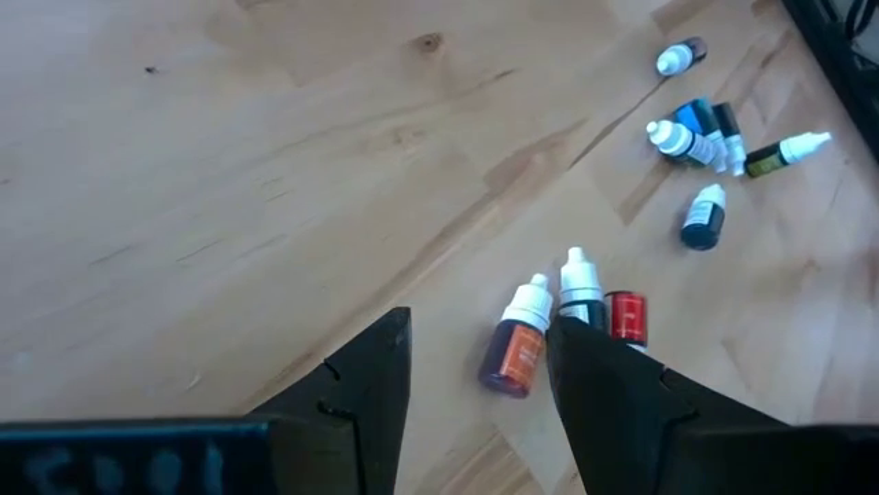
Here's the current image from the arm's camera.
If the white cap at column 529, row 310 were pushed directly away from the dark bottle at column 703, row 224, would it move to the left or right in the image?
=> Left.
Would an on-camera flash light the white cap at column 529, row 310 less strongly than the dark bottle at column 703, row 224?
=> No.
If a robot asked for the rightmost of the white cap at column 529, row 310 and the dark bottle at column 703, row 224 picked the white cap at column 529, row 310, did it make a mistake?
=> Yes.
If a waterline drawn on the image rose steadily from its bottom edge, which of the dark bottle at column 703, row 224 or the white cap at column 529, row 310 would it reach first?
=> The white cap.
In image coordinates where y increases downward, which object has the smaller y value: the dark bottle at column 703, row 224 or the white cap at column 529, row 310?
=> The dark bottle.
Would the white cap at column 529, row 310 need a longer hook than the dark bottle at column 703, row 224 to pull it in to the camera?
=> No.
